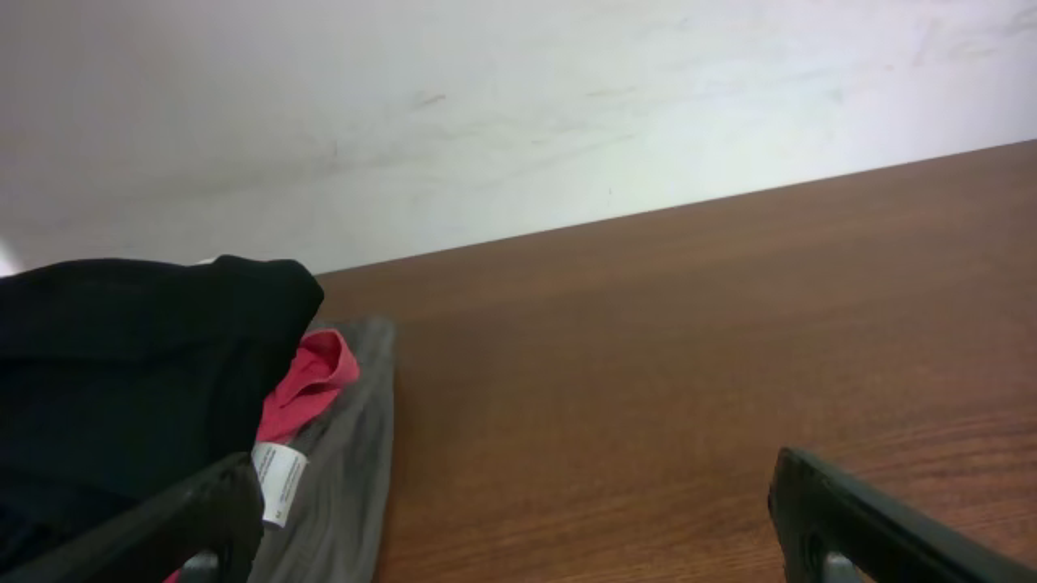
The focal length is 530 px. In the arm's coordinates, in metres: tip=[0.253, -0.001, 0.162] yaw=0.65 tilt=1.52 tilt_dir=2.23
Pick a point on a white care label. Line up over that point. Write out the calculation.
White care label: at (279, 483)
Going straight down, the gripper lands: below the image
Offset right in the image ~ -0.125 m
Offset up in the image ~ 0.099 m
Image right, in the arm's axes = (cos(yaw), sin(yaw)) = (cos(0.65), sin(0.65)) = (0.796, 0.605)
Image up, in the arm's axes = (-sin(yaw), cos(yaw)) = (-0.605, 0.796)
Move = offset right * image right + offset up * image up = -0.125 * (0.796, 0.605) + 0.099 * (-0.605, 0.796) = (-0.159, 0.003) m
Target = tip + move = (0.253, -0.001) + (-0.159, 0.003) = (0.094, 0.002) m
Length of the move = sqrt((-0.159)**2 + 0.003**2) = 0.159 m
Lined up before the move (within 0.02 m)? 0.159 >= 0.02, so no
